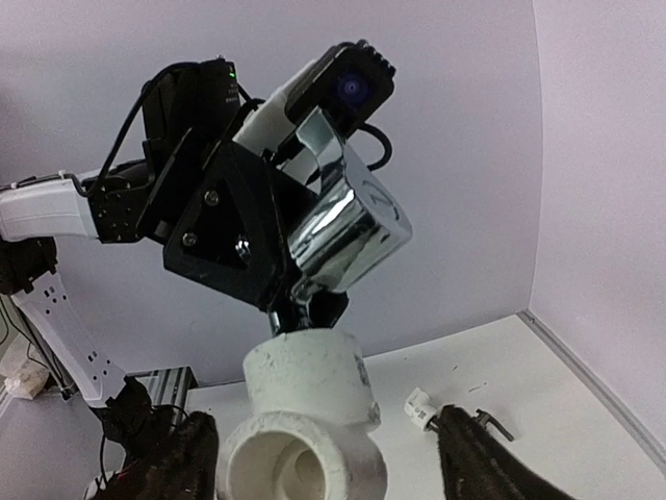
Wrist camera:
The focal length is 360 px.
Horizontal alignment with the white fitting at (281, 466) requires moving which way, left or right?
left

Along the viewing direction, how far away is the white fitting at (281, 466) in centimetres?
8 cm

